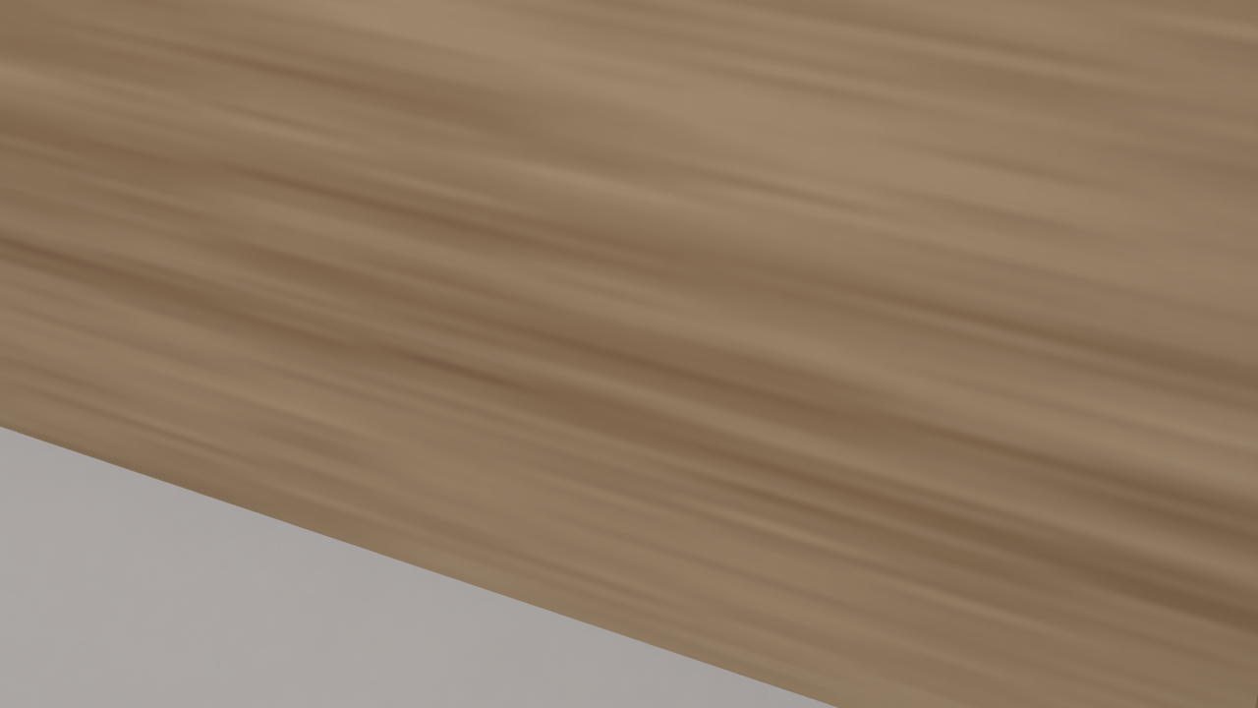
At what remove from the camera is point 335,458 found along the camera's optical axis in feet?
1.196

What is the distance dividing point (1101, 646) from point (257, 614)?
152 millimetres

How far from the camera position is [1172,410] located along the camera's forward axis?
275 mm

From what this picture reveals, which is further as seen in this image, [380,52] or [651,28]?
[380,52]

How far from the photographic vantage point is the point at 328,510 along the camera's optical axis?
372mm

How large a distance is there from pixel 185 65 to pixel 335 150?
0.107 ft

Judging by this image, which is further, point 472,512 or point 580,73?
point 472,512

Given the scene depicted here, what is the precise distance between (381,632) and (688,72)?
0.124 m

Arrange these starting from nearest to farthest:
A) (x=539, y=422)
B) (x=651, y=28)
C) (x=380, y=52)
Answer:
(x=651, y=28) → (x=380, y=52) → (x=539, y=422)

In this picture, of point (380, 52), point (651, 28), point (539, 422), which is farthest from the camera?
point (539, 422)

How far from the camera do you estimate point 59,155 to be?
1.191 feet

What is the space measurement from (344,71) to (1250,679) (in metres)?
0.173

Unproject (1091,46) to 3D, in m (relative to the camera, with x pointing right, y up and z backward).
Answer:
(0.062, 0.041, -0.257)

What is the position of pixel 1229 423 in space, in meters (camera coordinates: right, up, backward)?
(0.085, -0.010, -0.272)

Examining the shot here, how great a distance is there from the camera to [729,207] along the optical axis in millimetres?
296

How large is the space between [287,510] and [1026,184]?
172mm

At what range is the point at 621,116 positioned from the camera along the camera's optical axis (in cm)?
29.8

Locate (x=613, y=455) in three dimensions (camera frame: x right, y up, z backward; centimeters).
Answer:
(-0.3, -1.7, -33.1)

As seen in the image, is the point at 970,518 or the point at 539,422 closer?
the point at 970,518

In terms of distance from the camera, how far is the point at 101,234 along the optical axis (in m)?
0.367

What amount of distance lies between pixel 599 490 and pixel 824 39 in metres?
0.097

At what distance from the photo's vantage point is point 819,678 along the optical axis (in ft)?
1.087

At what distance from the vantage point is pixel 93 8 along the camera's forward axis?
34.1cm
